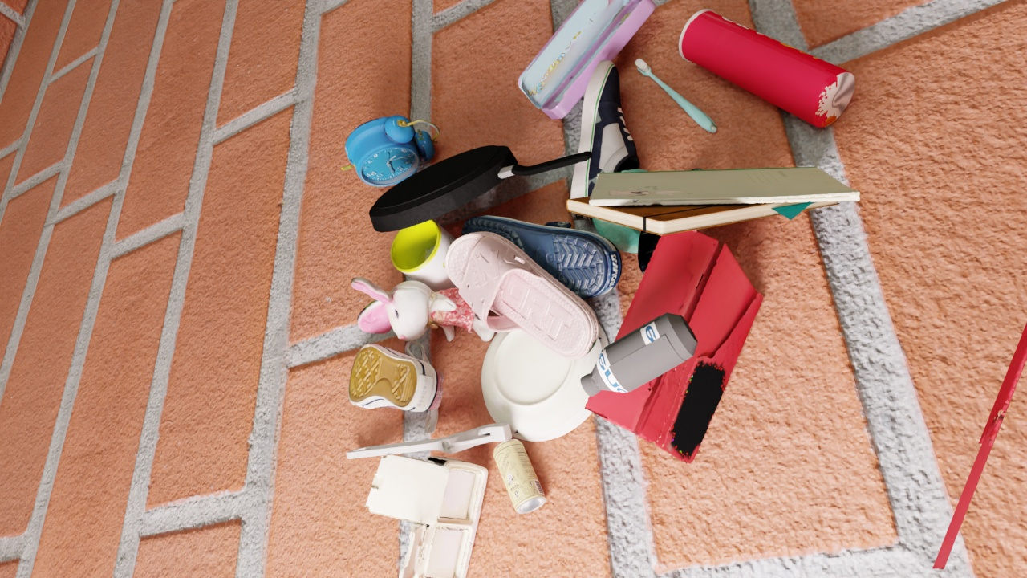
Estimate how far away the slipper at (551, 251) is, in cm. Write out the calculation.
Edge pixels: (472, 218), (610, 290)
Real span across the line of sight: about 20.1 cm
Apparent span = sqrt((610 - 472)^2 + (290 - 218)^2) = 156 px
Focal length: about 740 px
Distance = focal length * real span / apparent span = 740 * 20.1 / 156 = 95.3 cm
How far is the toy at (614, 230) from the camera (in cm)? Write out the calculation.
Edge pixels: (629, 169), (622, 252)
Real span across the line of sight: about 10.2 cm
Apparent span = sqrt((629 - 622)^2 + (252 - 169)^2) = 83 px
Distance = focal length * real span / apparent span = 740 * 10.2 / 83 = 90.9 cm
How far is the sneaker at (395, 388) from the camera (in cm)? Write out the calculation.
Edge pixels: (350, 374), (441, 399)
Real span across the line of sight: about 12.7 cm
Apparent span = sqrt((441 - 350)^2 + (399 - 374)^2) = 94 px
Distance = focal length * real span / apparent span = 740 * 12.7 / 94 = 100.0 cm
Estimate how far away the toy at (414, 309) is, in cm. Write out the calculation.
Edge pixels: (358, 324), (494, 331)
Real span across the line of sight: about 18.4 cm
Apparent span = sqrt((494 - 358)^2 + (331 - 324)^2) = 136 px
Distance = focal length * real span / apparent span = 740 * 18.4 / 136 = 100.1 cm
